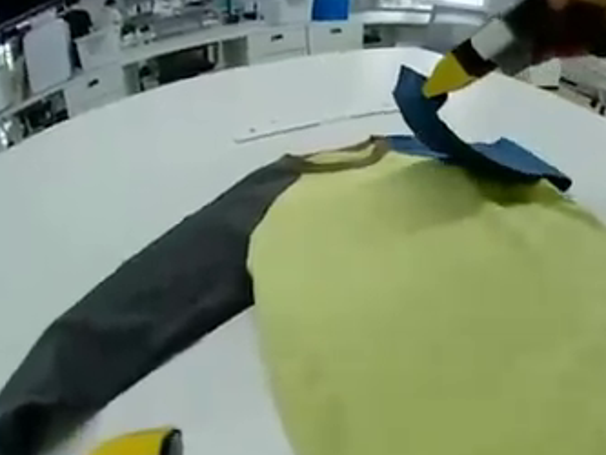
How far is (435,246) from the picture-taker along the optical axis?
1.016ft

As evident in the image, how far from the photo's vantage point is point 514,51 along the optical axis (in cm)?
23.7

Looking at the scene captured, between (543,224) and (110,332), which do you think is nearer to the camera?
(110,332)

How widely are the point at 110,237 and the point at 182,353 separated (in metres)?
0.20

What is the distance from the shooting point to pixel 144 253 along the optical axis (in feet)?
1.15

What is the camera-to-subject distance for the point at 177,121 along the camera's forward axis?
0.69 metres

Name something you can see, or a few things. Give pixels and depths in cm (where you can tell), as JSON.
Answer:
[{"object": "thin white strip", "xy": [321, 124], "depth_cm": 58.1}, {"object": "white table", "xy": [57, 192]}, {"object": "blue sleeve", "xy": [490, 157]}]

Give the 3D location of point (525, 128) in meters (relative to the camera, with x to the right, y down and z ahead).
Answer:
(0.354, -0.176, 0.544)

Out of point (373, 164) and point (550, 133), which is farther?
point (550, 133)

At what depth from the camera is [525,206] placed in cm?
34.9

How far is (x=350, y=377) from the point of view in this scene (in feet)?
0.71

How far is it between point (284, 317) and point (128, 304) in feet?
0.46

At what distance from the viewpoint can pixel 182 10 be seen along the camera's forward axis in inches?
202.67

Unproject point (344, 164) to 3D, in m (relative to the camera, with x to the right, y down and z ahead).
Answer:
(0.046, -0.072, 0.439)

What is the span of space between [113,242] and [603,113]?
3414 mm

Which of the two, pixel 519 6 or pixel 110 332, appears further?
pixel 110 332

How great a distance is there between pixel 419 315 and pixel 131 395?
20.8 cm

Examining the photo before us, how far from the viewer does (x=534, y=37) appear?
222mm
